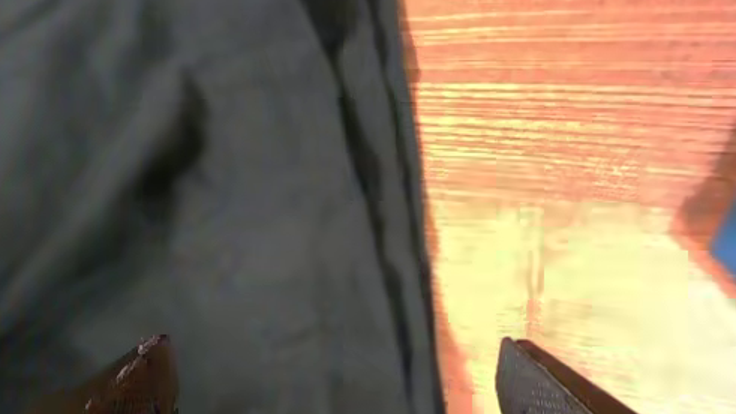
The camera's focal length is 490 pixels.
1. Could you figure out which of pixel (54,123) and pixel (544,383) is farther away?
pixel (54,123)
2. How far does the camera sit from pixel (261,156)?
200mm
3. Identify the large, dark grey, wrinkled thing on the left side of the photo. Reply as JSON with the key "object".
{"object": "piece of fabric"}
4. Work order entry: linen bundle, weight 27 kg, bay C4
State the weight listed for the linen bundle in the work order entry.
27 kg
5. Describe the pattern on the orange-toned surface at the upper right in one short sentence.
It has streaky horizontal lines that look like wood grain.
6. From the viewpoint of this shot, is pixel (543,95) under 70mm away? (yes/no)
no
7. Which of the spot at (390,216) or pixel (39,395) is the shorter distance from the camera?
the spot at (390,216)
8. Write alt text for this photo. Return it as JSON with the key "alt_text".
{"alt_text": "Blurry close-up of dark grey fabric lying on a brightly lit, wood-grained surface, with gripper tips at the bottom and a bit of blue at the right edge."}
